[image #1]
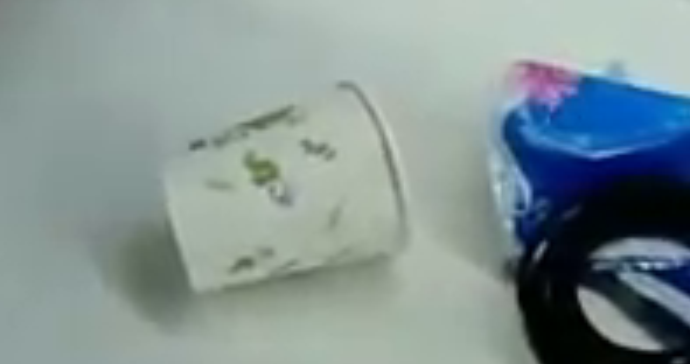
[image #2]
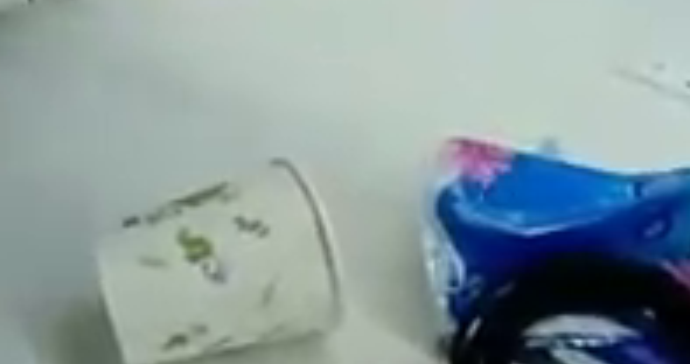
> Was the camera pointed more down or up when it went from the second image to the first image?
down
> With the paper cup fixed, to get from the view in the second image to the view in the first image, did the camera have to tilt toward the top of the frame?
no
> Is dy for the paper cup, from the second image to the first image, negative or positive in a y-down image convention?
negative
